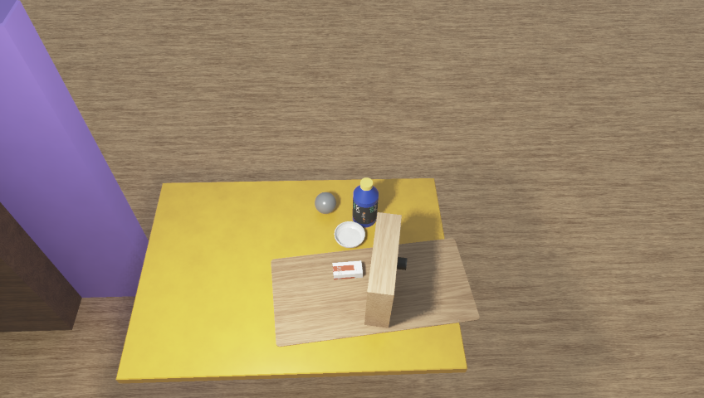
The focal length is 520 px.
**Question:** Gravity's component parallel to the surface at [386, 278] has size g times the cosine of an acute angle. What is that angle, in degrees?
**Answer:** around 90°

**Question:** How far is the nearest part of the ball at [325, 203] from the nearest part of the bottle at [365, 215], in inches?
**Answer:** around 1.8 inches

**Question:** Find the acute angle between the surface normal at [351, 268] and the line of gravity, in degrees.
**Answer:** around 0°

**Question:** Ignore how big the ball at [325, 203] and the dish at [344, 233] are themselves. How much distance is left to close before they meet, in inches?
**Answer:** around 1.7 inches

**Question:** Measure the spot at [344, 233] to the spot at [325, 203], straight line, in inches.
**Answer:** around 3.5 inches

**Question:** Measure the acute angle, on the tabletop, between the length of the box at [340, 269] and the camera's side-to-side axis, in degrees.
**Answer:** around 6°

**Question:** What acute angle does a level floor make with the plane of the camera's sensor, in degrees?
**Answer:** around 38°

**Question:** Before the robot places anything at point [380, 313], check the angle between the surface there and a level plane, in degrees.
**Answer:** around 90°

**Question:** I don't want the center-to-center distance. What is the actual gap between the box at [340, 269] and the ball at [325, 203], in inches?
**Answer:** around 5.9 inches

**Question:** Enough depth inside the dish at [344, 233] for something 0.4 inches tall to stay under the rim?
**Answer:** yes

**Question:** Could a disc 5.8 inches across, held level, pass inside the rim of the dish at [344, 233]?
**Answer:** no

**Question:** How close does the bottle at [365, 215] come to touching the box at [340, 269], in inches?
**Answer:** around 4.4 inches

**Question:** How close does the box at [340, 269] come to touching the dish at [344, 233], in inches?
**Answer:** around 1.7 inches

